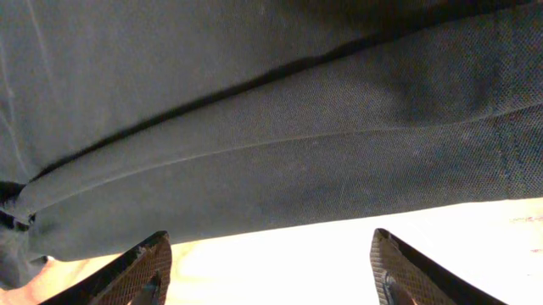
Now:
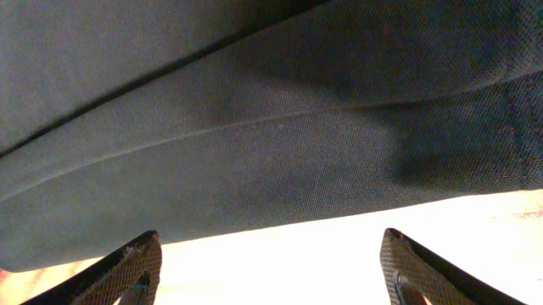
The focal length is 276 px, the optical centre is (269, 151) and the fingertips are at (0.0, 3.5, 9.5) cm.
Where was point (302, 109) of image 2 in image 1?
[334, 131]
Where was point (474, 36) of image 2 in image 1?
[469, 84]
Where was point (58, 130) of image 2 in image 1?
[123, 140]
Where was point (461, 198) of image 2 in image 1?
[461, 205]
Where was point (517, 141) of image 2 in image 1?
[504, 161]
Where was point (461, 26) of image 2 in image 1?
[460, 74]
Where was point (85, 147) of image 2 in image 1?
[146, 155]
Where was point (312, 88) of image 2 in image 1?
[341, 115]
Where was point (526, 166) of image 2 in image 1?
[510, 180]
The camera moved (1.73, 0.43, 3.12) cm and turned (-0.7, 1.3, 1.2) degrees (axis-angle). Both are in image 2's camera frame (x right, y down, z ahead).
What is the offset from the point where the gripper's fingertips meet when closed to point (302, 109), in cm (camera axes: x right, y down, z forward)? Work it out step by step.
Same point in image 1: (334, 131)
Lens distortion: small
Without the rotation = (334, 131) rotated by (0.7, -1.3, -1.2) degrees = (327, 126)
Disparity in x = 327 - 302 = 25 px
Pixels from centre = 327 - 269 = 58 px
Depth = (focal length × move right - pixels from centre × move ahead) / disparity = (276 × 1.73 - 58 × 3.12) / 25 = (477.48 - 180.96) / 25 = 296.52 / 25 = 11.9 cm
Right of the camera = (x - centre x) × depth / focal length = (302 - 269) × 11.9 / 276 = 1.4 cm
Down from the camera = (y - centre y) × depth / focal length = (109 - 151) × 11.9 / 276 = -1.8 cm
Offset = (right, down, depth) - fingertips = (1.4, -1.8, 11.9) - (0.0, 3.5, 9.5) = (1.4, -5.3, 2.4) cm
Between the fingers? no
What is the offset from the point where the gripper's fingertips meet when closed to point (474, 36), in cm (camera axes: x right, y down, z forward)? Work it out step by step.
Same point in image 1: (469, 84)
Lens distortion: small
Without the rotation = (469, 84) rotated by (0.7, -1.3, -1.2) degrees = (459, 77)
Disparity in y = 77 - 36 = 41 px
Pixels from centre = 77 - 151 = -74 px
Depth = (focal length × move down - pixels from centre × move ahead) / disparity = (276 × 0.43 - (-74) × 3.12) / 41 = (118.68 - (-230.88)) / 41 = 349.56 / 41 = 8.5 cm
Right of the camera = (x - centre x) × depth / focal length = (474 - 269) × 8.5 / 276 = 6.3 cm
Down from the camera = (y - centre y) × depth / focal length = (36 - 151) × 8.5 / 276 = -3.5 cm
Offset = (right, down, depth) - fingertips = (6.3, -3.5, 8.5) - (0.0, 3.5, 9.5) = (6.3, -7.0, -1.0) cm
Between the fingers? no
